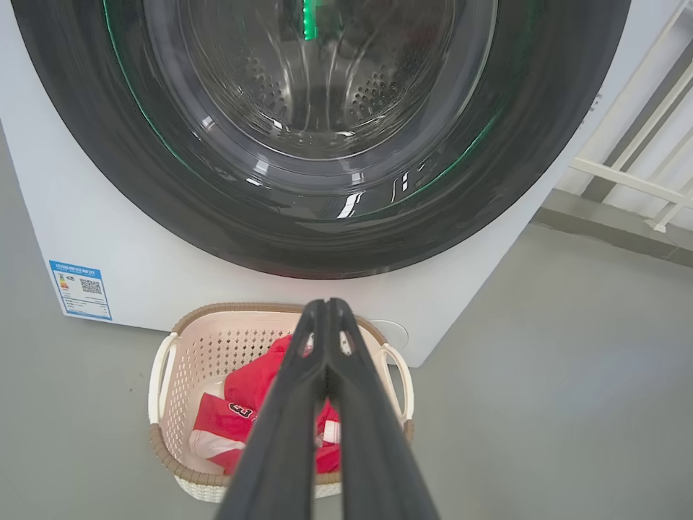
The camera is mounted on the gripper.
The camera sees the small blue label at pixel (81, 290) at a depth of 18.1 inches.
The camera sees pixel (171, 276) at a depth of 17.7 inches.
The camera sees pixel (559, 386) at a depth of 27.7 inches.
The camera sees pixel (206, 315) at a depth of 17.2 inches.
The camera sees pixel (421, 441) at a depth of 20.8 inches.
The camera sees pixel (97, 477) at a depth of 14.9 inches.
